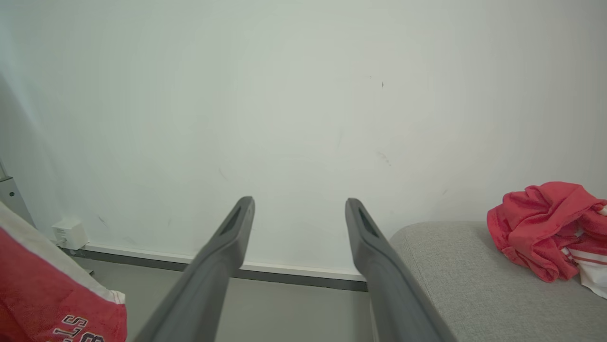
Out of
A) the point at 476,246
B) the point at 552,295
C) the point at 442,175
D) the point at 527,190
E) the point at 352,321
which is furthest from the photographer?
the point at 352,321

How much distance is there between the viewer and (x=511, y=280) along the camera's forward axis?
29.0cm

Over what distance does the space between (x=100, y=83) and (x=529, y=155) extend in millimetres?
1076

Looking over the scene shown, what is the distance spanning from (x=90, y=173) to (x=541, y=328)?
3.465 feet

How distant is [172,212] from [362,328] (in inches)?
25.48

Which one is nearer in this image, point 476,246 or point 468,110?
point 476,246

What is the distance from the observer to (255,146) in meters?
0.591

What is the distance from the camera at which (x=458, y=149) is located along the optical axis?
1.718 ft

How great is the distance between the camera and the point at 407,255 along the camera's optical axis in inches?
15.78

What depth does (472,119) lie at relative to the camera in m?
0.495

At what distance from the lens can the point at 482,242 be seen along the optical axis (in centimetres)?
36.9

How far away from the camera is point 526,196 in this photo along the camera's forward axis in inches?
12.74

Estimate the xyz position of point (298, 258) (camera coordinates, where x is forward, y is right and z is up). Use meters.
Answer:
(0.711, -0.013, -0.215)

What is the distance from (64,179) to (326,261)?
89.3cm

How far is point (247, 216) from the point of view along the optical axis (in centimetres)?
9.5

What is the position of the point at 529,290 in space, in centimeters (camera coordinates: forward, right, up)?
(27.0, 28.3, -12.9)

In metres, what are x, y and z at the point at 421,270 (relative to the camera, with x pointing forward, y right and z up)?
(0.358, 0.186, -0.130)

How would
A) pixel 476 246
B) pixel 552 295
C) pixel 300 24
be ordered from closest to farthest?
pixel 552 295
pixel 476 246
pixel 300 24

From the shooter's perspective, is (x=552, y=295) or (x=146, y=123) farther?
(x=146, y=123)

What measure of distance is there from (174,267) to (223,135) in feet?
1.703

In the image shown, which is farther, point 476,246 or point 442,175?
point 442,175

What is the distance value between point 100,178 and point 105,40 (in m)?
0.401

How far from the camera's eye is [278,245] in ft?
2.307
